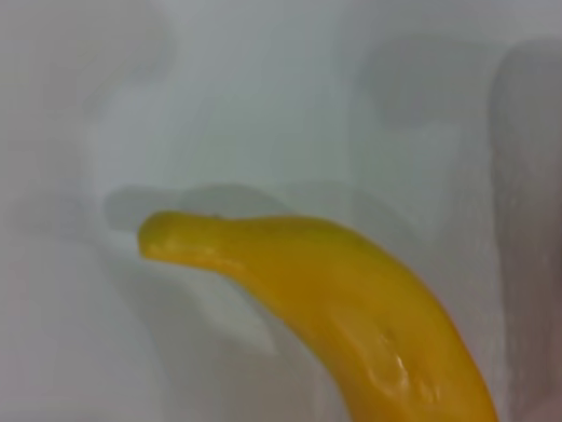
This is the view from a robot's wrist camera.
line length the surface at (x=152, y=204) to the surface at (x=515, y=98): 141 millimeters
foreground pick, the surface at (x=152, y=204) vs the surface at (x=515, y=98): The surface at (x=152, y=204)
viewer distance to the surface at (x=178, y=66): 210 millimeters
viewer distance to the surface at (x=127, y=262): 202 millimeters
